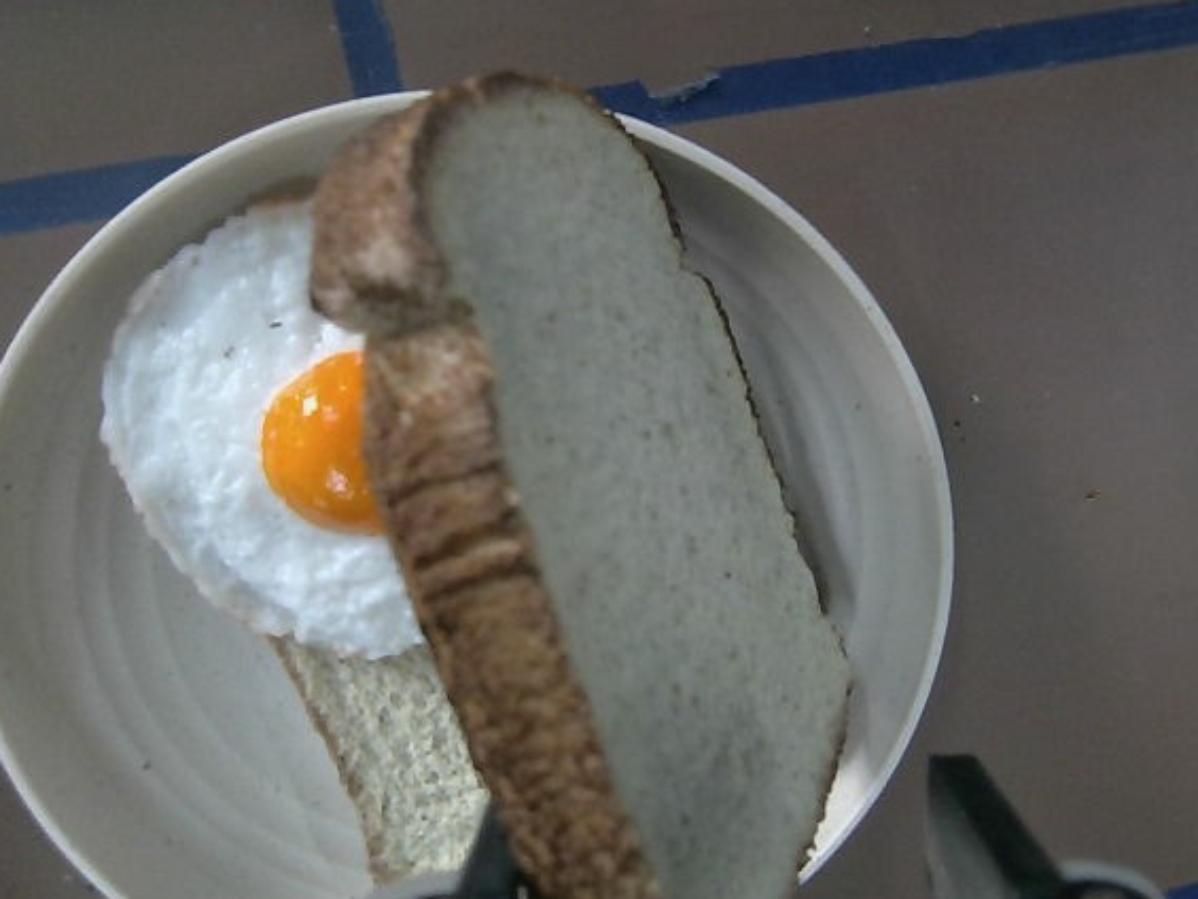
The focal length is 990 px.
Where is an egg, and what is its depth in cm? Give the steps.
Position in the image: (232, 386)
Opposite edges: (202, 240), (280, 634)
Span in the image = √((280 - 202)² + (634 - 240)²) = 402 px
Actual span ≈ 7.7 cm
Depth = focal length × actual span / span in the image = 990 × 7.7 / 402 = 19.0 cm
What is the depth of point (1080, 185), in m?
0.228
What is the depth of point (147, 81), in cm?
19.2
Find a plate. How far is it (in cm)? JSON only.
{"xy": [153, 736], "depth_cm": 21.0}
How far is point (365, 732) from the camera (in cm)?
21.1
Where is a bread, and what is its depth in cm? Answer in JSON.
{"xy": [639, 654], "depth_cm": 12.3}
